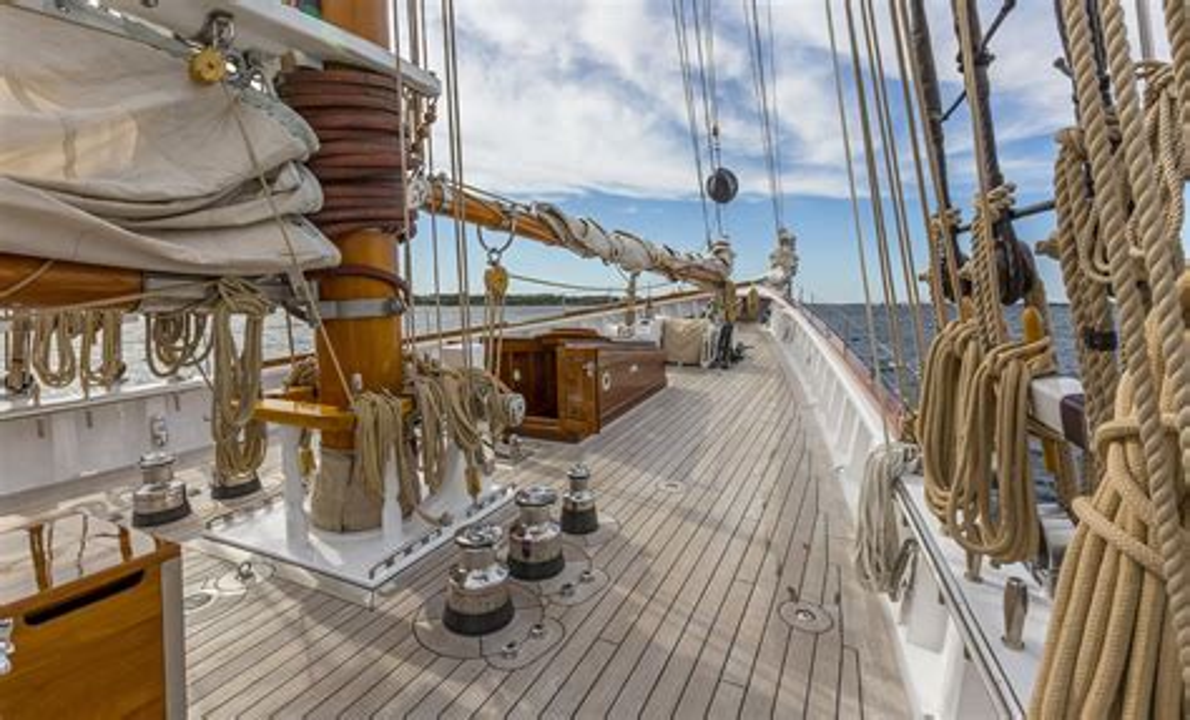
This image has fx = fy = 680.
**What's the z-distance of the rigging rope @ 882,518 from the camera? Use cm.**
Approx. 299 centimetres.

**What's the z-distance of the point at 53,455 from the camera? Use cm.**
Approx. 443 centimetres.

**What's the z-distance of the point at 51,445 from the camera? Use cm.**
Approx. 443 centimetres.

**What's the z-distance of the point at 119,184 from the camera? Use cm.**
Approx. 224 centimetres.

